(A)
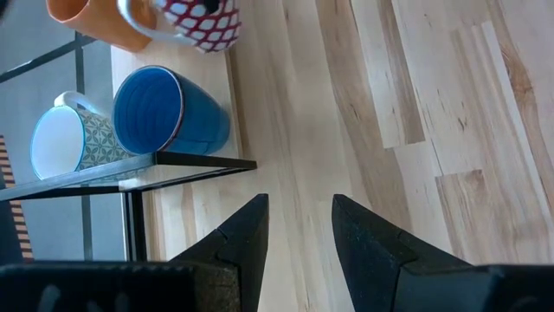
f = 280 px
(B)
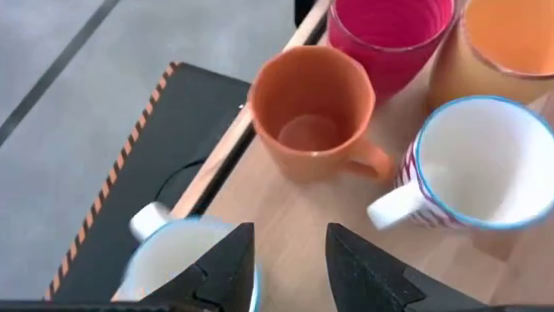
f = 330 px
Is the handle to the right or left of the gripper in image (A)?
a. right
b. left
b
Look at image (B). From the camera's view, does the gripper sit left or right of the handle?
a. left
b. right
a
